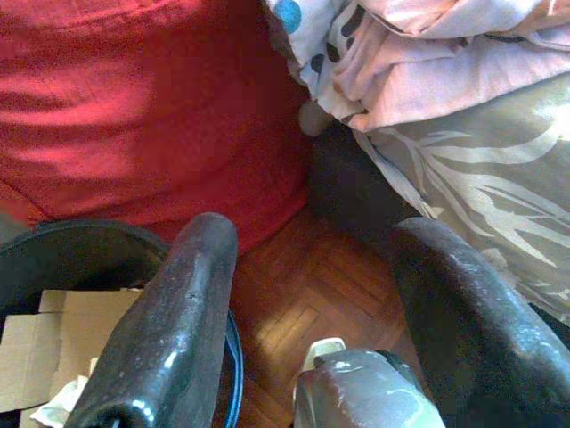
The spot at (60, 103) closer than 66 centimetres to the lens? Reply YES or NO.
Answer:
YES
